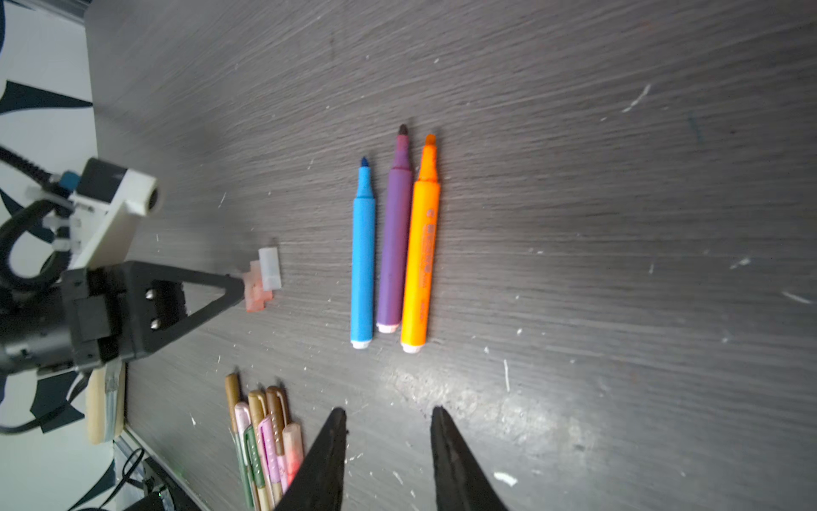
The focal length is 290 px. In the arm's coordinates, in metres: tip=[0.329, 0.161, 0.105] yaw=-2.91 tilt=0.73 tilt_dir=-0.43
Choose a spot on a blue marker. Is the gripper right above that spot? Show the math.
Blue marker: pixel (364, 201)
Going straight down, the gripper lands at: (476, 344)
Gap right in the image ≈ -0.069 m
Gap up in the image ≈ 0.080 m
Image right, in the arm's axes = (cos(yaw), sin(yaw)) = (cos(-2.91), sin(-2.91)) = (-0.973, -0.230)
Image up, in the arm's axes = (-sin(yaw), cos(yaw)) = (0.230, -0.973)
Move = gap right · image right + gap up · image up = -0.069 · (-0.973, -0.230) + 0.080 · (0.230, -0.973) = (0.086, -0.062) m
New position = tip + move = (0.329, 0.161) + (0.086, -0.062) = (0.415, 0.099) m
Length of the move = √(0.086² + (-0.062)²) = 0.106 m
Lined up (within 0.02 m)? 0.106 ≥ 0.02, so no
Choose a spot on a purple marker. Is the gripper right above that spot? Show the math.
Purple marker: pixel (398, 203)
Going straight down, the gripper lands at: (476, 344)
Gap right in the image ≈ -0.043 m
Gap up in the image ≈ 0.077 m
Image right, in the arm's axes = (cos(yaw), sin(yaw)) = (cos(-2.91), sin(-2.91)) = (-0.973, -0.230)
Image up, in the arm's axes = (-sin(yaw), cos(yaw)) = (0.230, -0.973)
Move = gap right · image right + gap up · image up = -0.043 · (-0.973, -0.230) + 0.077 · (0.230, -0.973) = (0.060, -0.065) m
New position = tip + move = (0.329, 0.161) + (0.060, -0.065) = (0.389, 0.096) m
Length of the move = √(0.060² + (-0.065)²) = 0.088 m
Lined up (within 0.02 m)? 0.088 ≥ 0.02, so no
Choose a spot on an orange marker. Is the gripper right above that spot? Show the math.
Orange marker: pixel (427, 187)
Going straight down, the gripper lands at: (476, 344)
Gap right in the image ≈ -0.023 m
Gap up in the image ≈ 0.085 m
Image right, in the arm's axes = (cos(yaw), sin(yaw)) = (cos(-2.91), sin(-2.91)) = (-0.973, -0.230)
Image up, in the arm's axes = (-sin(yaw), cos(yaw)) = (0.230, -0.973)
Move = gap right · image right + gap up · image up = -0.023 · (-0.973, -0.230) + 0.085 · (0.230, -0.973) = (0.042, -0.077) m
New position = tip + move = (0.329, 0.161) + (0.042, -0.077) = (0.371, 0.084) m
Length of the move = √(0.042² + (-0.077)²) = 0.088 m
Lined up (within 0.02 m)? 0.088 ≥ 0.02, so no
